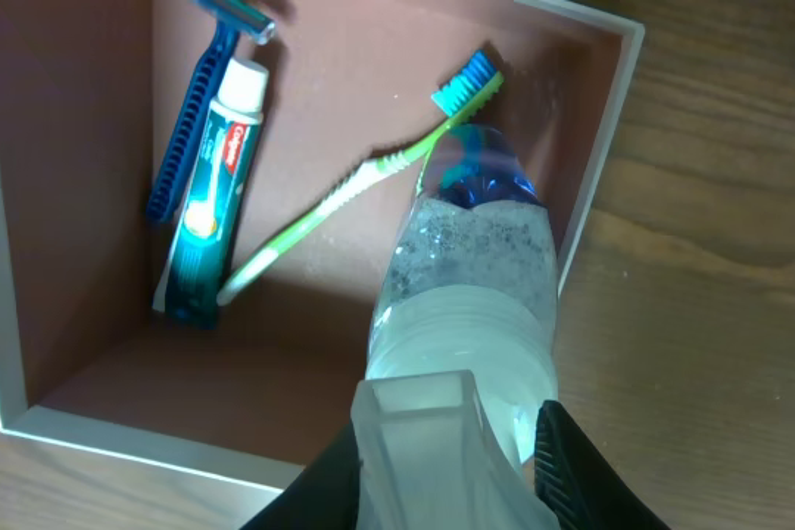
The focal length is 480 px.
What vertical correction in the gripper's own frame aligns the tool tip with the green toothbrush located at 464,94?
5.1 cm up.

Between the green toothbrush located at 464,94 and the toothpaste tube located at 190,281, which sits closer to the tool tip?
The green toothbrush.

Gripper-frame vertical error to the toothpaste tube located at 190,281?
3.9 cm down.

